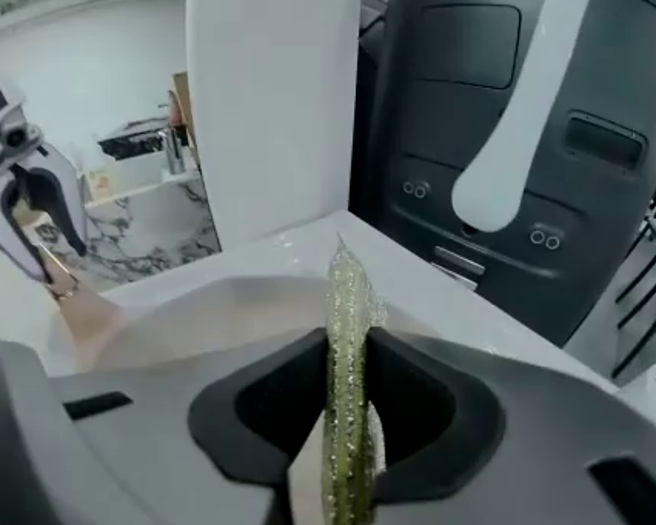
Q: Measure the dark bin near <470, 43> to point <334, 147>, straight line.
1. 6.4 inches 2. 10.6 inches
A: 2
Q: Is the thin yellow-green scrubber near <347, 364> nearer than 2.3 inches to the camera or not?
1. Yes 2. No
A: 2
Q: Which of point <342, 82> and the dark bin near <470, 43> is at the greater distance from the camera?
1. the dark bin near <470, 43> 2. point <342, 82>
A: 2
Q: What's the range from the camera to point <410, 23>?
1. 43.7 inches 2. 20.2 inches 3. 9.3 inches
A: 3
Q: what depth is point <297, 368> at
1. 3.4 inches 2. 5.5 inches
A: 1
